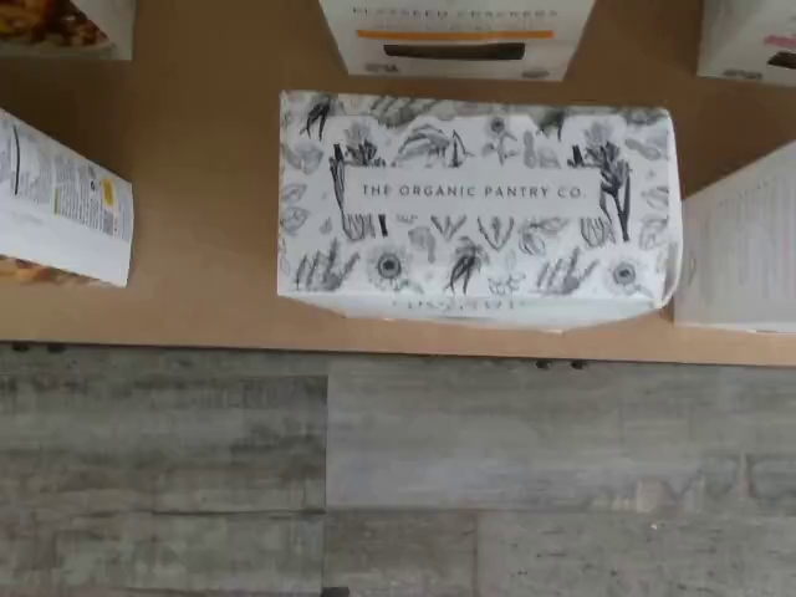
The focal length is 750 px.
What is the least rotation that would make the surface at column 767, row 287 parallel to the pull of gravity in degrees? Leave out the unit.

0

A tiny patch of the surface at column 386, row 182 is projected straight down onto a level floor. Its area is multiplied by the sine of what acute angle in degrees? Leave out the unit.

84

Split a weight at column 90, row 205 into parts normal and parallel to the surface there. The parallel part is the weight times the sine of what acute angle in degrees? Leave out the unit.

90

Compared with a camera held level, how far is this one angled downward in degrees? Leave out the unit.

85

